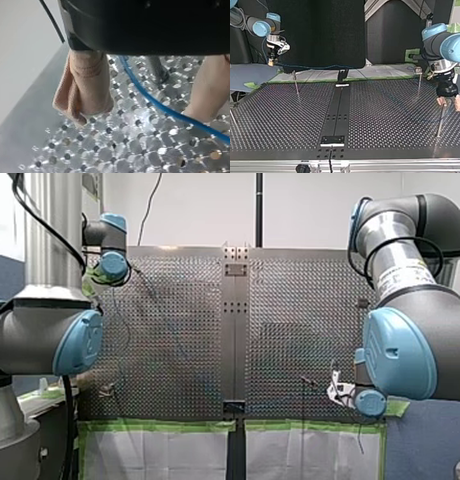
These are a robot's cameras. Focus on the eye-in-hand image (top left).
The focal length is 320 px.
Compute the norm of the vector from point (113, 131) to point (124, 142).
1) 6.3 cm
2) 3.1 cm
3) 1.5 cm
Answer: 3
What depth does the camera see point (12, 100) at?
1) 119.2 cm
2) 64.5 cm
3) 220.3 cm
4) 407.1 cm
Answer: 1
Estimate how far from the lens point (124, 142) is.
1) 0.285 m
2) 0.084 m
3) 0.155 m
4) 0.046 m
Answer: 1
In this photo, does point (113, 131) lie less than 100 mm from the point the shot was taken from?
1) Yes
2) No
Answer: 2
